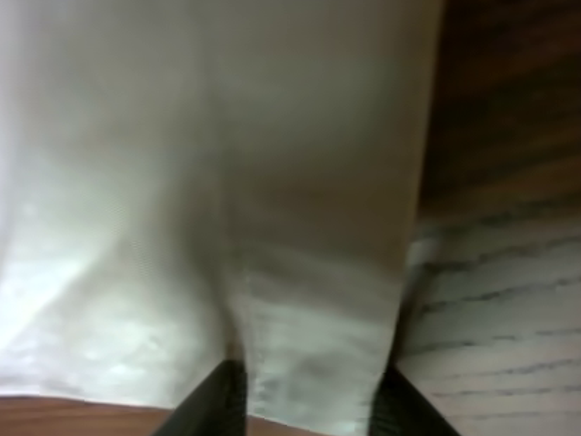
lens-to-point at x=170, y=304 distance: 9 cm.
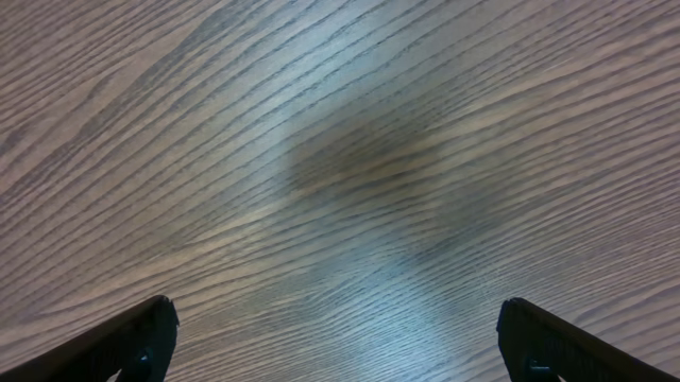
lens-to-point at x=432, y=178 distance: 22 cm.
